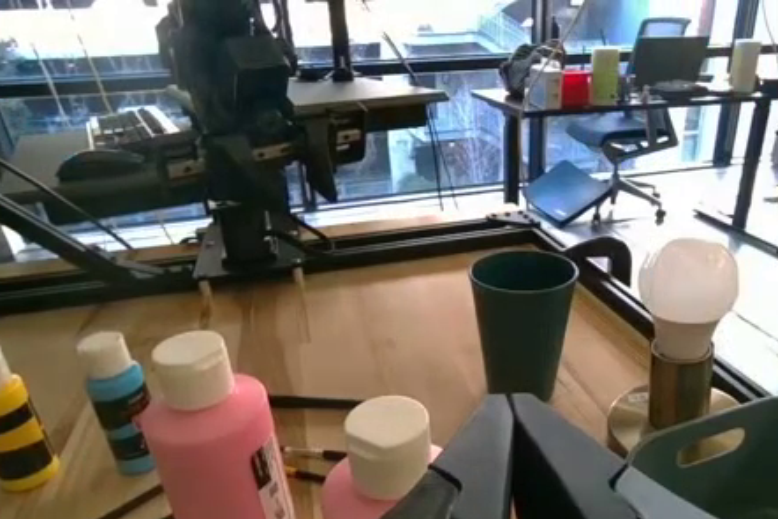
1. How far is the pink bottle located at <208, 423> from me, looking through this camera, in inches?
About 8.8 inches.
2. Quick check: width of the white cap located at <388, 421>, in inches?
About 1.0 inches.
